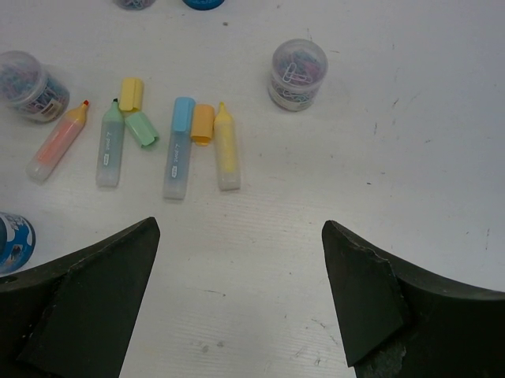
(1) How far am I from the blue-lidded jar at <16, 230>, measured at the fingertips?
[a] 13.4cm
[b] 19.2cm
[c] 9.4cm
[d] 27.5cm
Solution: d
